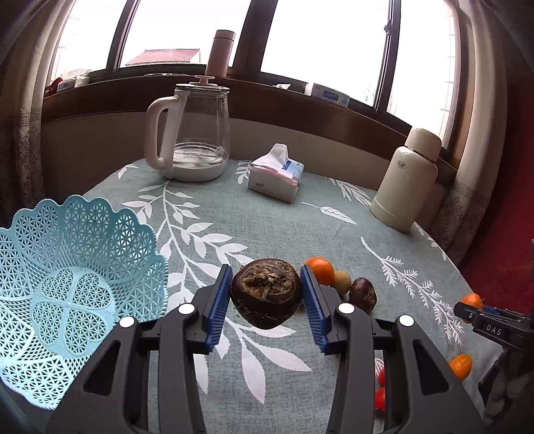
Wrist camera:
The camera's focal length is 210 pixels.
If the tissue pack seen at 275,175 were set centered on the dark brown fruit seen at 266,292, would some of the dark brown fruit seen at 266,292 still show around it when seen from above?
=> no
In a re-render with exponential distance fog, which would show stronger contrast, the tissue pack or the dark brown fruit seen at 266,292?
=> the dark brown fruit
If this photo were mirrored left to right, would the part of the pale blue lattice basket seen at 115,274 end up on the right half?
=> yes
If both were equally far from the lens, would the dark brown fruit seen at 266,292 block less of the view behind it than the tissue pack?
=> yes
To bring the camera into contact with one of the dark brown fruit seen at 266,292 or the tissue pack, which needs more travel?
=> the tissue pack
